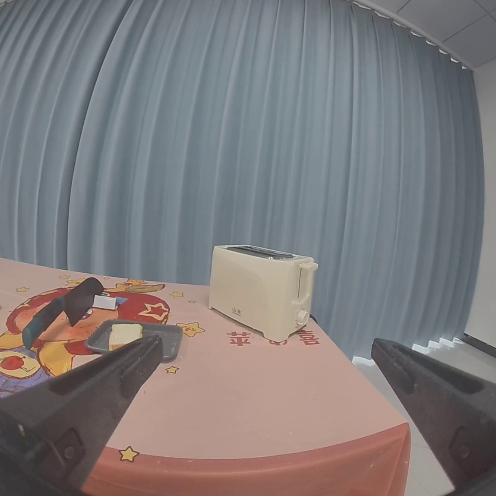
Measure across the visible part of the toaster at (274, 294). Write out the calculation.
True span ≈ 23.7 cm
Edge pixels: (209, 282), (311, 302)
Span in pixels = √((311 − 209)² + (302 − 282)²) = 104 px
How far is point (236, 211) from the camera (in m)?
1.211
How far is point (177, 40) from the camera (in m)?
1.044
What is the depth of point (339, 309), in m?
1.362
